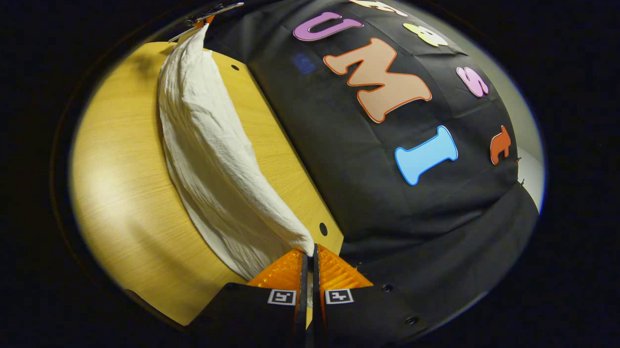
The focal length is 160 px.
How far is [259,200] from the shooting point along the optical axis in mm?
112

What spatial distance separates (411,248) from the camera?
0.623 metres

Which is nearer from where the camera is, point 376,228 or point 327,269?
point 327,269

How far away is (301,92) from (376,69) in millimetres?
314

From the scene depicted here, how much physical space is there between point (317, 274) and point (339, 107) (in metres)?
0.572

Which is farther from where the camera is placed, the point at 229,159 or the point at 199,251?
the point at 199,251

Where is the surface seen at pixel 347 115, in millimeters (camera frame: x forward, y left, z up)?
(524, -135, 239)

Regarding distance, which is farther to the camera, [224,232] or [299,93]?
[299,93]

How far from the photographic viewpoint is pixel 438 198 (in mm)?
503

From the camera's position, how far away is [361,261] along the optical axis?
65.4 cm

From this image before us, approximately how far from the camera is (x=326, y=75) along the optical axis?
48.7 cm

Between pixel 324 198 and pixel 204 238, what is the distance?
22.09 inches

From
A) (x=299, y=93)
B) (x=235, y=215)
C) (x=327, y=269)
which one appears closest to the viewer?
(x=327, y=269)

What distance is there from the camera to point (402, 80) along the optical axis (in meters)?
0.394

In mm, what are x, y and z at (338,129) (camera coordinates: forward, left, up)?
(555, -106, 186)

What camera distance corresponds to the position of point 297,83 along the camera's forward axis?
1.786 feet

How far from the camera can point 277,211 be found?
0.372ft

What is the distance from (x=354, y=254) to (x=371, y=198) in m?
0.338

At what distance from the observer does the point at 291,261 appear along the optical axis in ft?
0.313

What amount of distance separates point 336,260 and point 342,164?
1.690 feet

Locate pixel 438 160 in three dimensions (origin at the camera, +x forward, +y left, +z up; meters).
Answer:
(0.456, -0.487, 0.064)

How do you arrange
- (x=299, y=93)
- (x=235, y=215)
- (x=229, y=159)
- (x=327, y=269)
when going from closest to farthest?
(x=327, y=269), (x=229, y=159), (x=235, y=215), (x=299, y=93)

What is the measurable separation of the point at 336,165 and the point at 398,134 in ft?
0.889
